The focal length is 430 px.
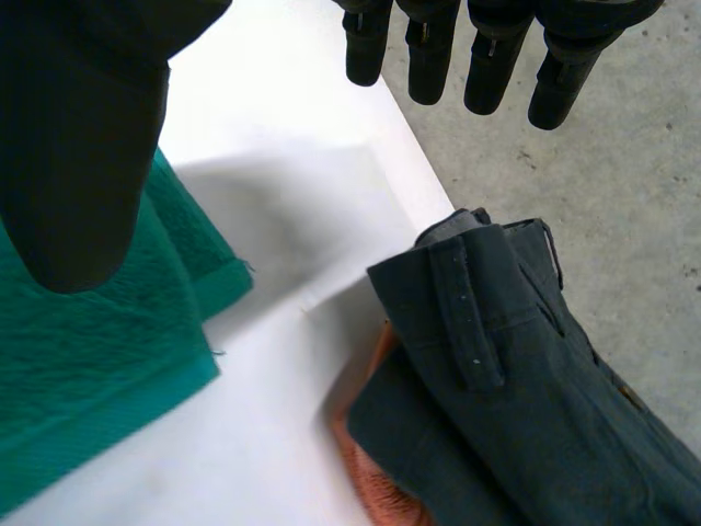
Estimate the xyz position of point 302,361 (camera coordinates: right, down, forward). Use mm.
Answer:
(-23, 53, 225)

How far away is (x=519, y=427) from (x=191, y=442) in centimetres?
12.1

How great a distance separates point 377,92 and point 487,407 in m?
0.442

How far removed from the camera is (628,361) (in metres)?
0.553

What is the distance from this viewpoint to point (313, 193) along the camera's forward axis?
300mm

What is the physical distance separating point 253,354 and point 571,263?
0.477 m

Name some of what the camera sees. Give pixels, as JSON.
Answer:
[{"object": "orange cloth", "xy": [367, 466]}]

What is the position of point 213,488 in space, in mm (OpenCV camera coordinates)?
(-50, 86, 161)

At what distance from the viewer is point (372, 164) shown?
16.02 inches

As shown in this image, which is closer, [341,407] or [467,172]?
[341,407]

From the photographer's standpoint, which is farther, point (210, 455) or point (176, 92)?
point (176, 92)

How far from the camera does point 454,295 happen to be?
15.6 cm

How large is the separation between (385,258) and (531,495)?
0.217 meters

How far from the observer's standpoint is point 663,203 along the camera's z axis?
483 millimetres

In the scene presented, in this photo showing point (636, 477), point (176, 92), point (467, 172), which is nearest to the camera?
point (636, 477)

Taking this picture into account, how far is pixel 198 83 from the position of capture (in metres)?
0.248

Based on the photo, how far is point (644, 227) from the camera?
498 millimetres

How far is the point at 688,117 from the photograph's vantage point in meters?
0.450
